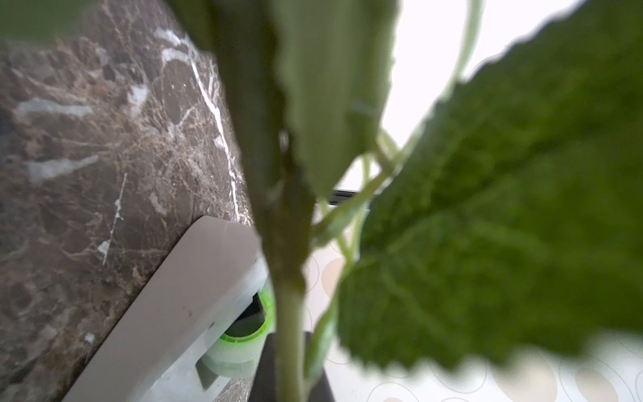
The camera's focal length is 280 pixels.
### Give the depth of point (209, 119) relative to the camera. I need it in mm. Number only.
167

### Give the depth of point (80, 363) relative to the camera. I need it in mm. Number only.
94

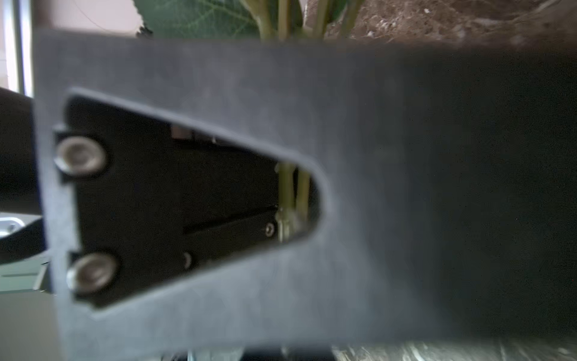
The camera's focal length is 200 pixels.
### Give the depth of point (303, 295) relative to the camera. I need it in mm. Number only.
20

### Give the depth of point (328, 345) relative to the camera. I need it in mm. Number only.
20

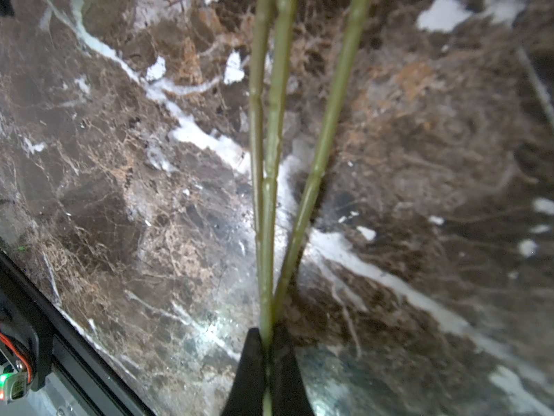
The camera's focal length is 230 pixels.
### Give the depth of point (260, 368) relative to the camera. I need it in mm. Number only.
72

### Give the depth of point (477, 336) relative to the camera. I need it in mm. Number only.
71

